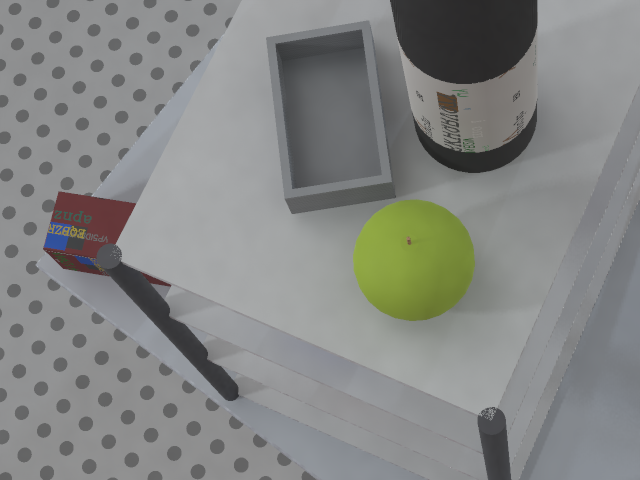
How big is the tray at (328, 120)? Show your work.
Real size ~ 12.9 cm
Edge pixels: (316, 29), (341, 206)
Size in the image = sqrt((341 - 316)**2 + (206 - 29)**2) = 179 px
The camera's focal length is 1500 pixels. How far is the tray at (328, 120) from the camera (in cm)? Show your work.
Depth = focal length * real size / size in the image = 1500 * 12.9 / 179 = 108.1 cm
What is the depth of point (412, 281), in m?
0.97
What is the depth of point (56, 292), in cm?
245.6
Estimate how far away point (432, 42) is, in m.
0.87
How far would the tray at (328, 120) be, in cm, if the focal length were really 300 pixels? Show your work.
Depth = focal length * real size / size in the image = 300 * 12.9 / 179 = 21.6 cm
